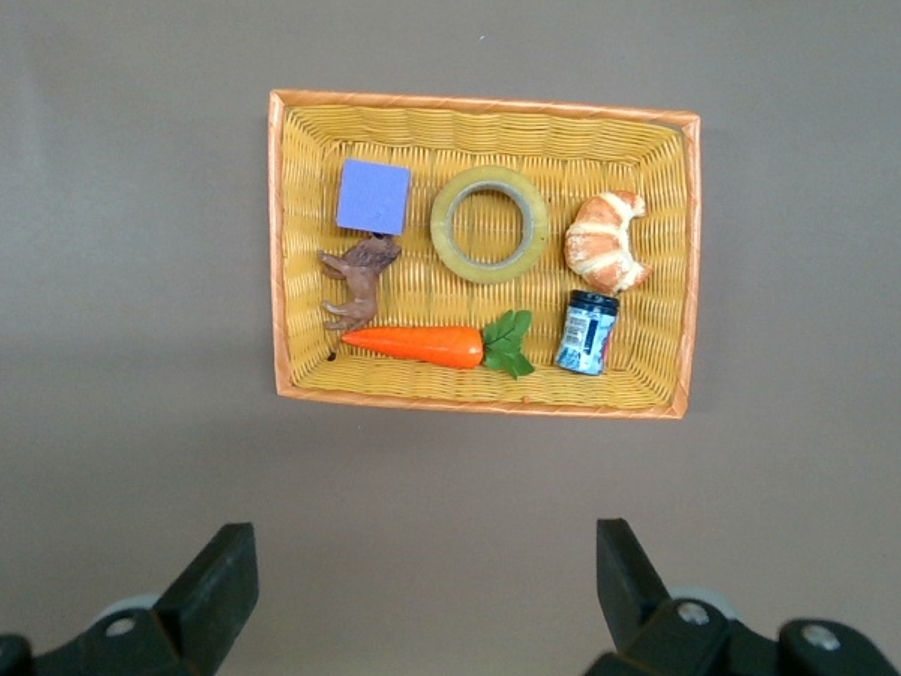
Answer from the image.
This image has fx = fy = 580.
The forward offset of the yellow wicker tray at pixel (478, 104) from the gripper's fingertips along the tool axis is 0.379 m.
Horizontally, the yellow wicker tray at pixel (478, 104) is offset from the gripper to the right.
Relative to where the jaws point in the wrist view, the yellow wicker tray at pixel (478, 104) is 0.209 m up.
